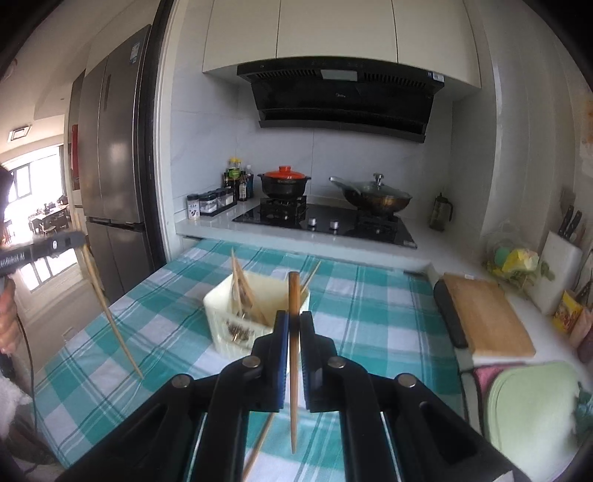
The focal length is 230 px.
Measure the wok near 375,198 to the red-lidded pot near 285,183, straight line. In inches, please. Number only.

15.4

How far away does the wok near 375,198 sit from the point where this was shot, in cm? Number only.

82.3

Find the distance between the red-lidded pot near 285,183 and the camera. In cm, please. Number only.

96.4

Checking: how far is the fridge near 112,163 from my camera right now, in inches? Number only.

32.5

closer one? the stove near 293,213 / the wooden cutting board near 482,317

wooden cutting board

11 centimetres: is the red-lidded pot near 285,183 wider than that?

yes

